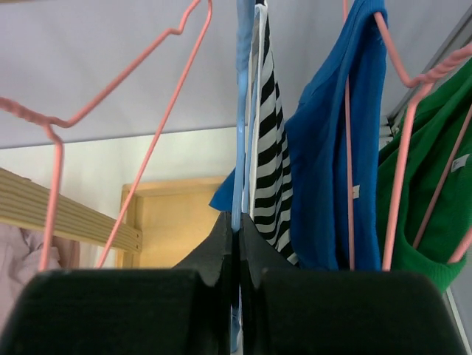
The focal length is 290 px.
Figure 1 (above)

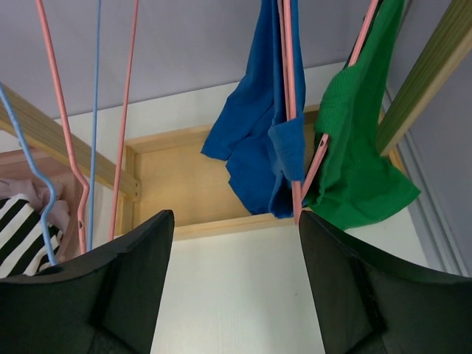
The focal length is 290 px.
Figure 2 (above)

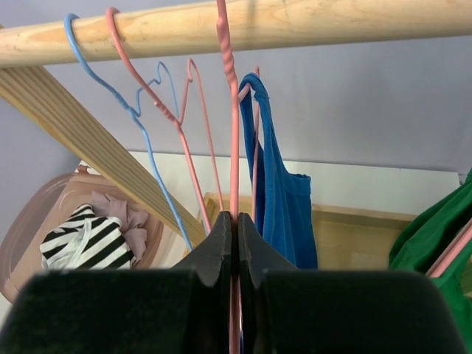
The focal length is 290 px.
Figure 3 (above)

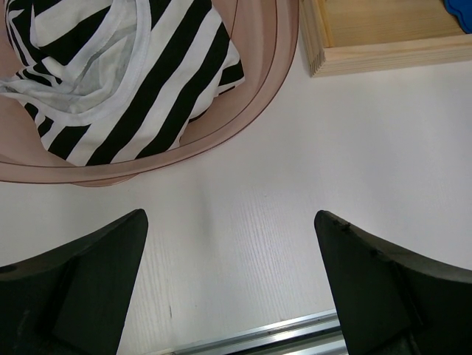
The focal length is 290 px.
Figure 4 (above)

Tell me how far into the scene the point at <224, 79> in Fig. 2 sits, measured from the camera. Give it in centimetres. 72.7 centimetres
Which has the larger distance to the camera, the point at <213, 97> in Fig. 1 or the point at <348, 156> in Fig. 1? The point at <213, 97> in Fig. 1
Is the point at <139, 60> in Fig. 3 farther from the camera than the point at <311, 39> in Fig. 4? Yep
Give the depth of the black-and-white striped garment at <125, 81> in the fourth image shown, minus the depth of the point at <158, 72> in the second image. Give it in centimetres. -41.2 centimetres
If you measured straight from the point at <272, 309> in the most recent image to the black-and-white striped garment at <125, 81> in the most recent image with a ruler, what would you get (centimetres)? 31.2 centimetres
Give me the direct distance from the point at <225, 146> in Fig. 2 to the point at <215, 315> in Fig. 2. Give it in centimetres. 34.1 centimetres
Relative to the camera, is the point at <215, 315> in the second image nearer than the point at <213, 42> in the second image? Yep
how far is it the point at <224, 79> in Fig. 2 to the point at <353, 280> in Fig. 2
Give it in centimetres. 70.8 centimetres
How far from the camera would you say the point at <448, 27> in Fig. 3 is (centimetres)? 12.8 centimetres
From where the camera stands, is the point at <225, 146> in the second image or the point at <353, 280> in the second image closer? The point at <353, 280> in the second image
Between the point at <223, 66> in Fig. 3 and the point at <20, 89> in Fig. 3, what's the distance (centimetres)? 37.1 centimetres
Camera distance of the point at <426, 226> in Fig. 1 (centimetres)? 23.9 centimetres
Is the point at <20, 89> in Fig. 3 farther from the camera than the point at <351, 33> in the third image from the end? Nope
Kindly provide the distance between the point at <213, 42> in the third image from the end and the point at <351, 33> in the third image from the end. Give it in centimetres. 30.7 centimetres
